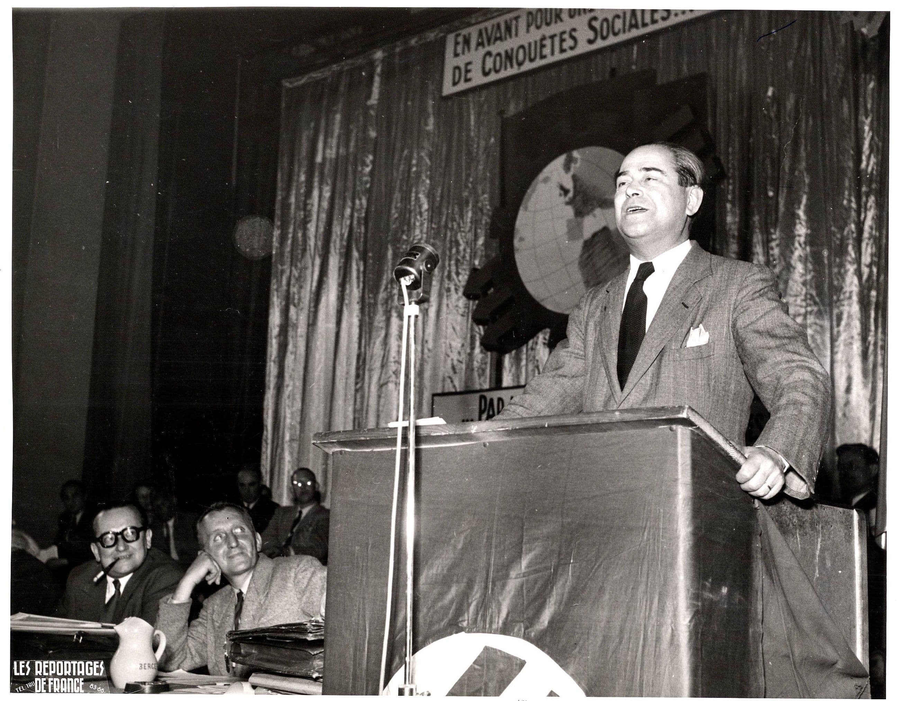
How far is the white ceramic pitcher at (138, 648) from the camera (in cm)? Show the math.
Edge pixels: (124, 619), (124, 688)
Physical size across the view ≈ 17.7 cm
Size in the image = 688 − 619 = 69 px
Focal length ≈ 960 px
Depth = focal length × physical size ÷ size in the image = 960 × 17.7 ÷ 69 = 246.3 cm
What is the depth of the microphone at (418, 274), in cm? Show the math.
Edge pixels: (418, 241), (401, 304)
Physical size across the view ≈ 12.5 cm
Size in the image = √((418 − 401)² + (304 − 241)²) = 65 px
Depth = focal length × physical size ÷ size in the image = 960 × 12.5 ÷ 65 = 184.6 cm
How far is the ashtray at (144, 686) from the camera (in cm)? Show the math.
Edge pixels: (125, 686), (169, 686)
Physical size across the view ≈ 11.0 cm
Size in the image = 169 − 125 = 44 px
Depth = focal length × physical size ÷ size in the image = 960 × 11.0 ÷ 44 = 240.0 cm
